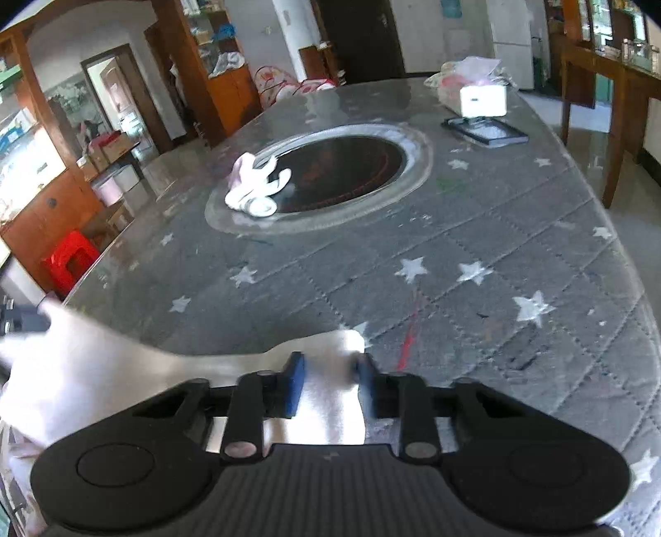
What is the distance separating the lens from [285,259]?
10.44 inches

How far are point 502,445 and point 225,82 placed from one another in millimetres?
3687

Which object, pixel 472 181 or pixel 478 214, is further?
pixel 472 181

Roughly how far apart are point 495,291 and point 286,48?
375.2 cm

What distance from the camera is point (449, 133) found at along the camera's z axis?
1.240 feet

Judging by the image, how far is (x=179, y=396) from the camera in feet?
0.225

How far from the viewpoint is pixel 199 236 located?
339 mm

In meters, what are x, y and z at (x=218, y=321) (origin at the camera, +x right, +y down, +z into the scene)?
(-0.089, 0.029, 0.233)

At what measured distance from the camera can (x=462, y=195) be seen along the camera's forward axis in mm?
268

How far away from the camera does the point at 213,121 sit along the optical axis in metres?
2.822

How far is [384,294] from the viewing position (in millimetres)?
211

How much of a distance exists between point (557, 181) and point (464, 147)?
13.2 centimetres

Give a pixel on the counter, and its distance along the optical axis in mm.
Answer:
(455,247), 223 mm

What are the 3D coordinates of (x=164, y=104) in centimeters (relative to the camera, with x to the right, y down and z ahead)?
(-249.2, -272.8, 353.4)

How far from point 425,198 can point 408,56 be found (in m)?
4.241

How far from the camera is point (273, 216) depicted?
0.325 meters

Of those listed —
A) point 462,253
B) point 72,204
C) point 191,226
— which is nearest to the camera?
point 462,253

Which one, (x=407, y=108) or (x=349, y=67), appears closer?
(x=407, y=108)
